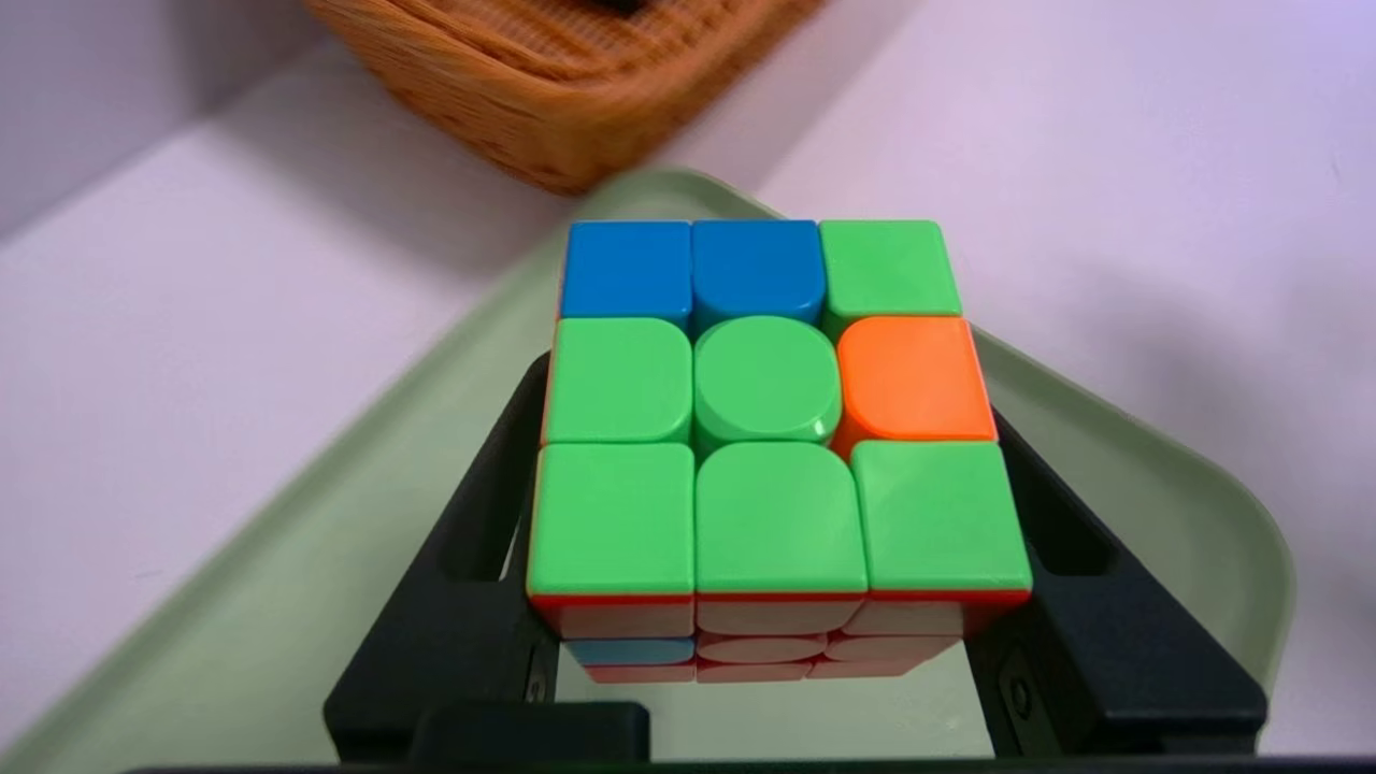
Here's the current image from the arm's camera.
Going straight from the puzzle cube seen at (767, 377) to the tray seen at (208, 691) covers 19.4 cm.
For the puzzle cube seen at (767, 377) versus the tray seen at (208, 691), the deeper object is the tray.
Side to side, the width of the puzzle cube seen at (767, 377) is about 1.9 cm.
